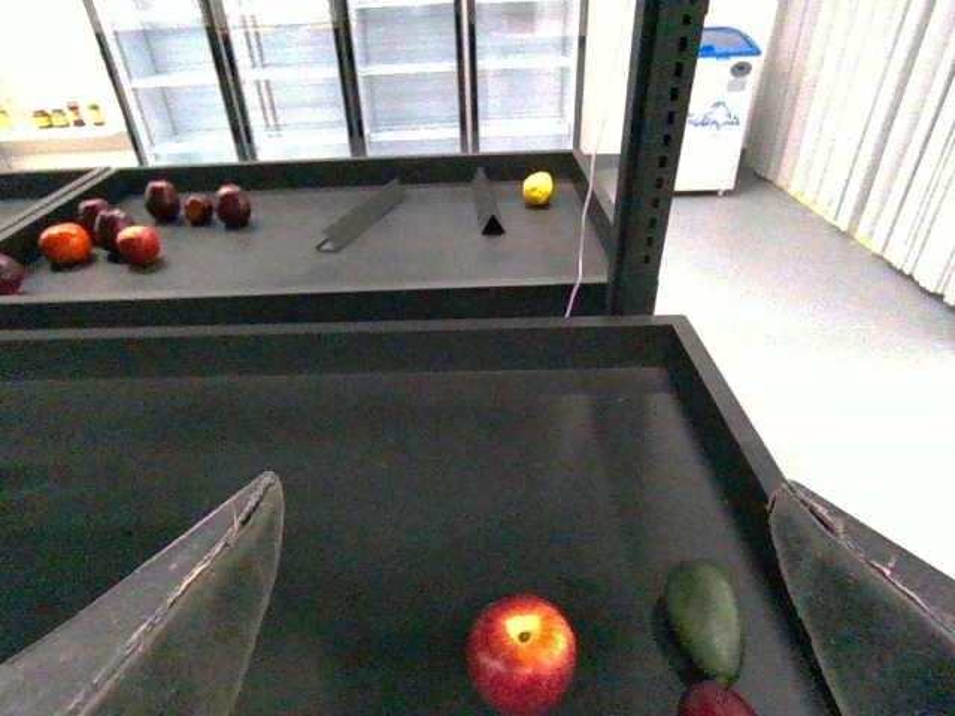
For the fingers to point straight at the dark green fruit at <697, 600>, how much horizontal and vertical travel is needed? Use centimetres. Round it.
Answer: Right 17 cm, then down 33 cm.
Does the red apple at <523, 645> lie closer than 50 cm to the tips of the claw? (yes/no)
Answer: Yes.
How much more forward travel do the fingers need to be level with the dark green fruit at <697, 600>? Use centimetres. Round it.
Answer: ~24 cm.
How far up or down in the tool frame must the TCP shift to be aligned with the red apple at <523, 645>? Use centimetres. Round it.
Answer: Down 32 cm.
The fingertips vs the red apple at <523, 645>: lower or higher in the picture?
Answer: Higher.
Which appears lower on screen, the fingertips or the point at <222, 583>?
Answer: The point at <222, 583>.
